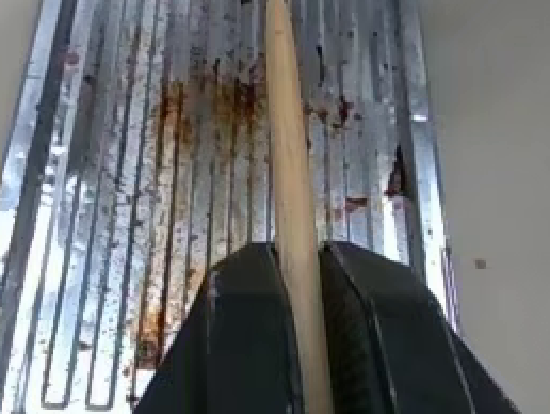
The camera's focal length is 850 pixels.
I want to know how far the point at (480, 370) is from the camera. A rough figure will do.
7 centimeters.
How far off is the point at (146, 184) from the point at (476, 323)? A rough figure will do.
11 centimeters.
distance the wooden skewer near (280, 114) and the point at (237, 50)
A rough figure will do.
19 centimeters.
